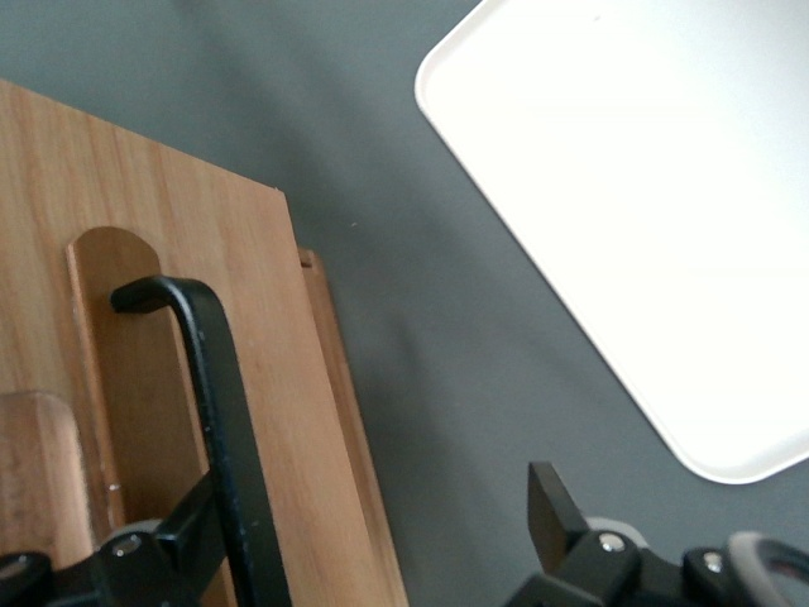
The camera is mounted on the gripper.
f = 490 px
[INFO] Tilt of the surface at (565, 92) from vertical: 90°
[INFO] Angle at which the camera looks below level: 66°
